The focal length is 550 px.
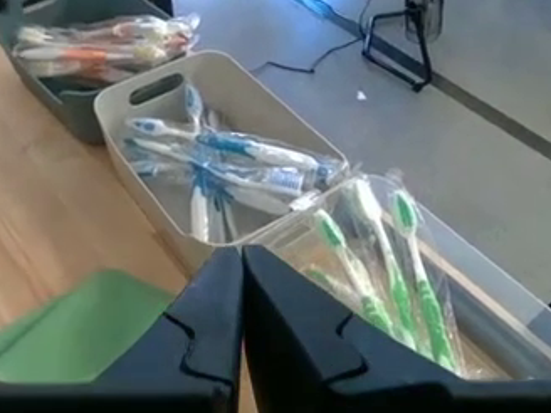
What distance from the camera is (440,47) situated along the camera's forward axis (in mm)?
2164

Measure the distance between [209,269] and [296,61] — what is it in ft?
6.61

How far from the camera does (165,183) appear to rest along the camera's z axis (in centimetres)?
47.3

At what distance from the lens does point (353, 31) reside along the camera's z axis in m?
2.18

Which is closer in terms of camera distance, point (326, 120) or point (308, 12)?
point (326, 120)

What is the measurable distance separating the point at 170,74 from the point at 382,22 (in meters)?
1.90

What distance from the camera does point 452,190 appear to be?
1.71 metres

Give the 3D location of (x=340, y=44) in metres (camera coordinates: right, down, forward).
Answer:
(0.244, -0.627, 2.118)

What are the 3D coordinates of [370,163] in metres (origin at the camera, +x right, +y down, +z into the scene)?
(0.286, -0.135, 1.736)

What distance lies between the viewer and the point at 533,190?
174.8cm

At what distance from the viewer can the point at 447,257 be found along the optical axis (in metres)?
0.39

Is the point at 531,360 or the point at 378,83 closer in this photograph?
the point at 531,360

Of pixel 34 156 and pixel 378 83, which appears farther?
pixel 378 83

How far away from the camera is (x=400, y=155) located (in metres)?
1.78

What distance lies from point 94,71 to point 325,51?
166.0 cm

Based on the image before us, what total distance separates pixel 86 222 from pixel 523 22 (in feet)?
7.69

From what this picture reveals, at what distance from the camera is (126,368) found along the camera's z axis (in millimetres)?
60
